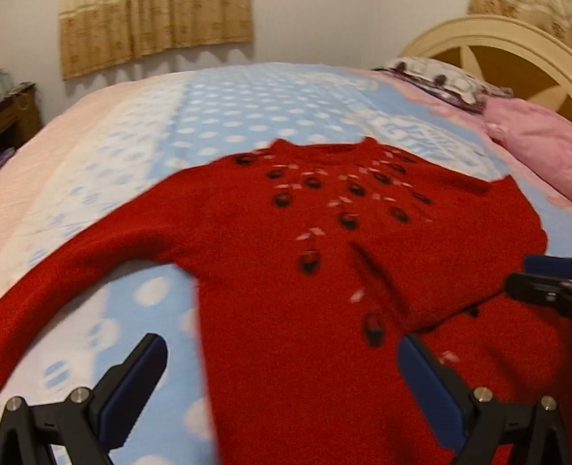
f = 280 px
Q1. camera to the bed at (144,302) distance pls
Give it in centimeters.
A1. approx. 20.1 centimeters

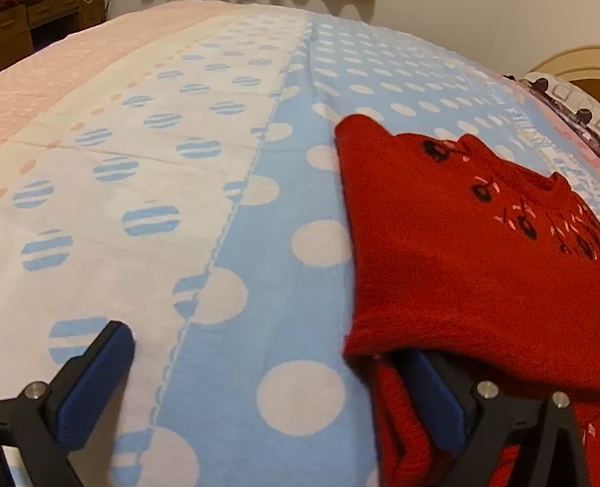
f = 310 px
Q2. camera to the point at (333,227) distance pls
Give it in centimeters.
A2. approx. 16.0 centimeters

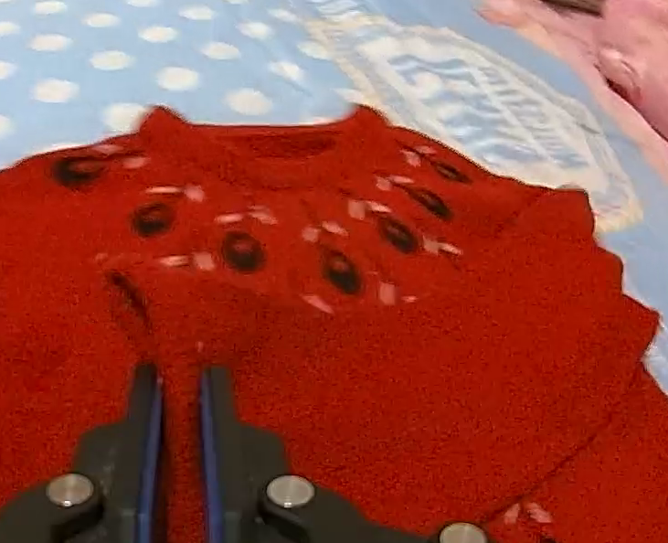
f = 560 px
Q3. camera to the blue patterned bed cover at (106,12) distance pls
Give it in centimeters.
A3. approx. 42.8 centimeters

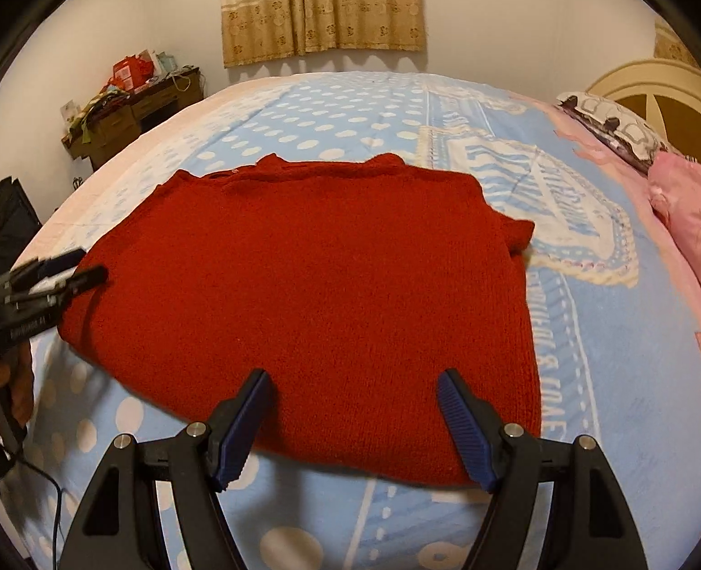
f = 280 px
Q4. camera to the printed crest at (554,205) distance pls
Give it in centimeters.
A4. approx. 24.9 centimeters

